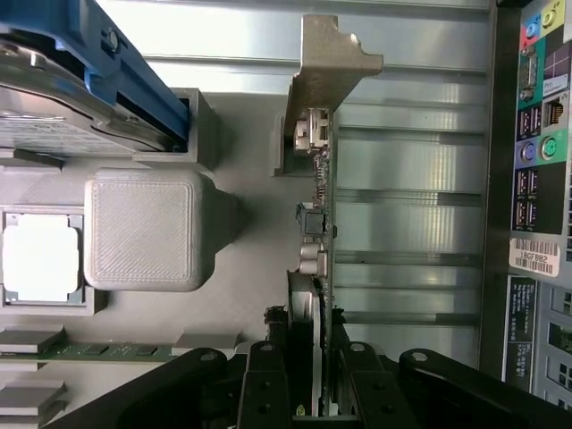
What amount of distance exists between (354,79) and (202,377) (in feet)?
0.31

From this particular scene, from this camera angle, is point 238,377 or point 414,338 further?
point 414,338

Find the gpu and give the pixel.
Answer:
(317, 191)

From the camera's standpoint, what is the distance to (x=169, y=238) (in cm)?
7.9

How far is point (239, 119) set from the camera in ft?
0.72

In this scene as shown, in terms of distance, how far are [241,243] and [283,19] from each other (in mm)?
145

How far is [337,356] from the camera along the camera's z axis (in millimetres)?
114

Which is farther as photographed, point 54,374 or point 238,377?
point 54,374

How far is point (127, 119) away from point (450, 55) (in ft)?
0.66

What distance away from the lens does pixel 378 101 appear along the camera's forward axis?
223 mm

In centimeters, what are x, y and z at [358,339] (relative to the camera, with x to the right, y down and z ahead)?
(4.8, 7.8, 22.9)

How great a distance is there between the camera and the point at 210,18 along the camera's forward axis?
0.22m

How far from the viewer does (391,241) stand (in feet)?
0.74

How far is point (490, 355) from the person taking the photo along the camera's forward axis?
0.21 metres

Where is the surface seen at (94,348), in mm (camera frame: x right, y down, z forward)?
(-114, 77, 207)

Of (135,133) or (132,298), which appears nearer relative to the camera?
(135,133)

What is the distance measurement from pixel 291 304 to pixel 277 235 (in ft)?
0.30

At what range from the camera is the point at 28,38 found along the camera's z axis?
0.235 ft

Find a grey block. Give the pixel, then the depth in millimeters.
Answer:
(147, 227), 79 millimeters
